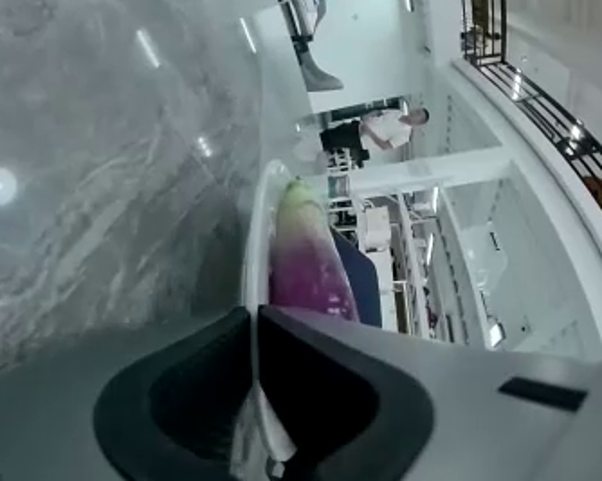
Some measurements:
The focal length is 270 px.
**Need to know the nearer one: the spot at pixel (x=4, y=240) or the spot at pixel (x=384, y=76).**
The spot at pixel (x=4, y=240).

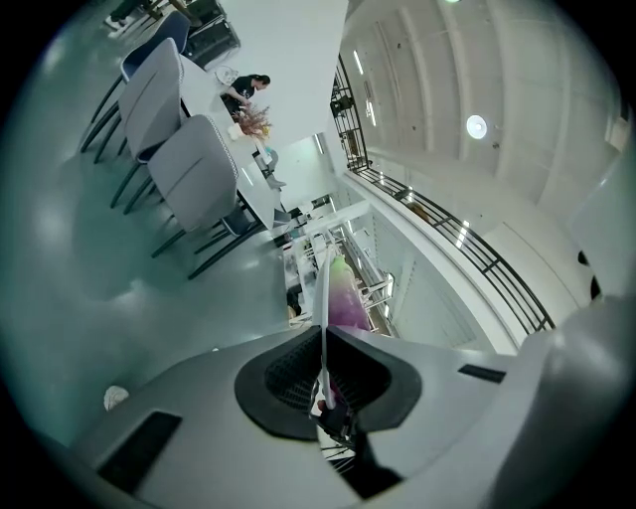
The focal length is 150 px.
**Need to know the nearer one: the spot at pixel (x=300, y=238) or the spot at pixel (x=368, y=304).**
The spot at pixel (x=368, y=304).

